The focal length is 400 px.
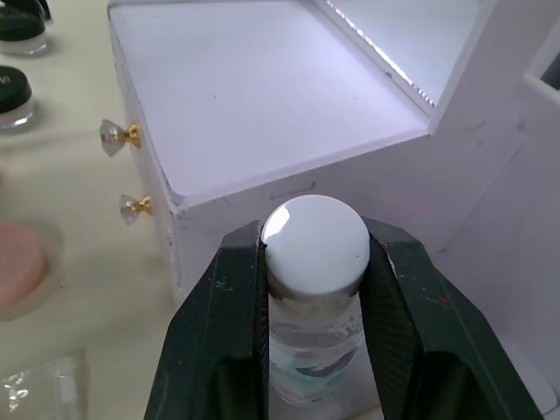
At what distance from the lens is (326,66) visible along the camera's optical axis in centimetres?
21.3

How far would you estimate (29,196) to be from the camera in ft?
0.919

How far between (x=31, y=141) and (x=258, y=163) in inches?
9.75

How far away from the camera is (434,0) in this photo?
0.283 m

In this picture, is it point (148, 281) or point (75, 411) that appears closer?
point (75, 411)

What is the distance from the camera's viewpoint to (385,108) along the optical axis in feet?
0.629

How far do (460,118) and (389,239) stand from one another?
0.357 feet

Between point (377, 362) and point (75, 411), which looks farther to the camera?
point (75, 411)

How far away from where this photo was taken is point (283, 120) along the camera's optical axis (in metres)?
0.177

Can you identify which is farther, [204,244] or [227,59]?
[227,59]

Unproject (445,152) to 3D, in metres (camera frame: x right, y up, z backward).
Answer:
(0.075, 0.026, -0.181)

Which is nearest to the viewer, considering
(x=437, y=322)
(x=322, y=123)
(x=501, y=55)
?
(x=437, y=322)

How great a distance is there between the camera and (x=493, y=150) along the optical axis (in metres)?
0.203

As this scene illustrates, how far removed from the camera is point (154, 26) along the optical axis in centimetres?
21.8

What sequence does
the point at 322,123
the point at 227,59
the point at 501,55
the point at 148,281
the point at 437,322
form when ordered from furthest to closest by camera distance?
the point at 148,281 → the point at 227,59 → the point at 322,123 → the point at 501,55 → the point at 437,322

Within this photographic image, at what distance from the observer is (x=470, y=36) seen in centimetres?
13.7

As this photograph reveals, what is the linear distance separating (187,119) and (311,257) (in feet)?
0.365

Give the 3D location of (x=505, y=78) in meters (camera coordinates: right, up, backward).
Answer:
(0.089, 0.052, -0.156)

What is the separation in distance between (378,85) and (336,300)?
15.4 centimetres

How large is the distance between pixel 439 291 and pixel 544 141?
0.175 metres

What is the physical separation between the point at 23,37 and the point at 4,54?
25mm

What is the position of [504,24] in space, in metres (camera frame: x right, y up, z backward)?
(0.075, 0.062, -0.131)

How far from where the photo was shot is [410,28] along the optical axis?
0.246 meters
